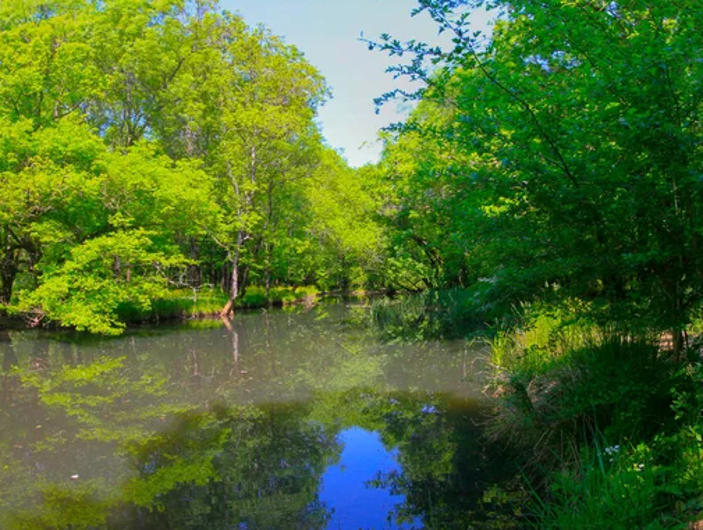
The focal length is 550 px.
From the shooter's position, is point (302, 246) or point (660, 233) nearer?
point (660, 233)

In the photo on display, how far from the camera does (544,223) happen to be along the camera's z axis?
14.2 feet

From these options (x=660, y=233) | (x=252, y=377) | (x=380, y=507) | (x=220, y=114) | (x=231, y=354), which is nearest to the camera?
(x=660, y=233)

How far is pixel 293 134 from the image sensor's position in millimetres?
26576

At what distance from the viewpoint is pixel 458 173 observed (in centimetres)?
422

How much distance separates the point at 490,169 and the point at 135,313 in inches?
717

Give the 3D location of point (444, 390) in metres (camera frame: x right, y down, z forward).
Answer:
(1.55, 2.08, 9.04)

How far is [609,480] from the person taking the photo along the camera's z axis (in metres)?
3.42

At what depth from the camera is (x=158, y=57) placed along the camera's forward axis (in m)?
26.5

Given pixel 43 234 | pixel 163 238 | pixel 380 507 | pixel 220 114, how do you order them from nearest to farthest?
1. pixel 380 507
2. pixel 43 234
3. pixel 163 238
4. pixel 220 114

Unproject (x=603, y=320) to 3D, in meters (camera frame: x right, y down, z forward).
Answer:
(2.01, 0.45, 4.39)

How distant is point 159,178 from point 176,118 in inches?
399

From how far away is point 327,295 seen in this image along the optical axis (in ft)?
126

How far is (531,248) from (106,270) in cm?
1510

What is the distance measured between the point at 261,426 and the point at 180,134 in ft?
81.0

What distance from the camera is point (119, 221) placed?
56.9ft

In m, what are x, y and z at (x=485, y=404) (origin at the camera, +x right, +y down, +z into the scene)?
(1.92, 2.01, 7.84)

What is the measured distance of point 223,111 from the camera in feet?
84.0

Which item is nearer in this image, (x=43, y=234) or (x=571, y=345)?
(x=571, y=345)

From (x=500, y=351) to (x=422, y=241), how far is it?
1440cm

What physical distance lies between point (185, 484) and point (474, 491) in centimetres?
279

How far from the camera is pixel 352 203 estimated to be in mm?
37739

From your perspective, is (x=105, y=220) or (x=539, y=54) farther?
(x=105, y=220)
